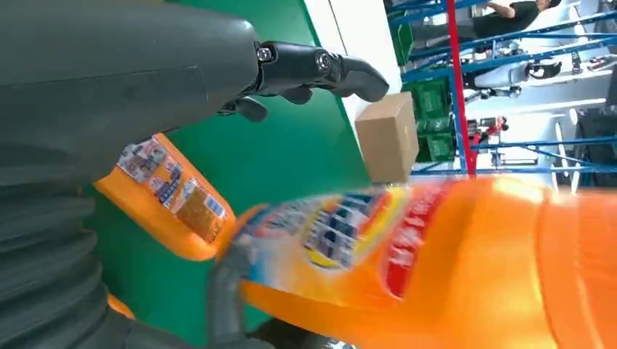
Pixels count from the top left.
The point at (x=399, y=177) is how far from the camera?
around 91.6cm

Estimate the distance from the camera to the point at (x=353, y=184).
around 86.6cm

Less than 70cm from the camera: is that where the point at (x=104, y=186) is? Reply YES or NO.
YES

